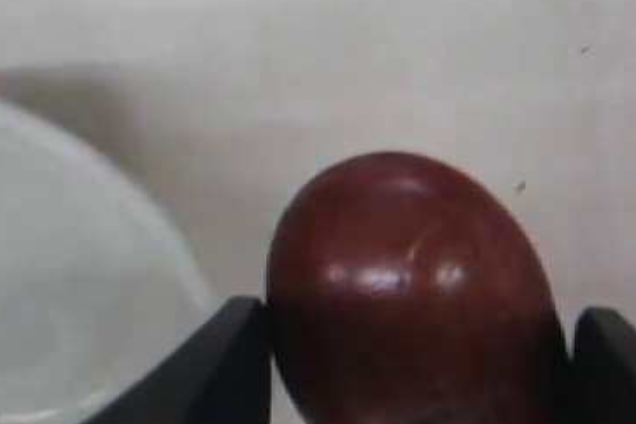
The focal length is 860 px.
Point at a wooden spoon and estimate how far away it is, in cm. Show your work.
Pixel: (421, 349)
Edges: (284, 379), (565, 379)
Size in pixels = 565 - 284 = 281 px
Real size ≈ 3.9 cm
Distance from the camera = focal length × real size / size in pixels = 860 × 3.9 / 281 = 11.9 cm
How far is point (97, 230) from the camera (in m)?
0.218
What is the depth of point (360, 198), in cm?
11.9
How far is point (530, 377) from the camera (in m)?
0.116
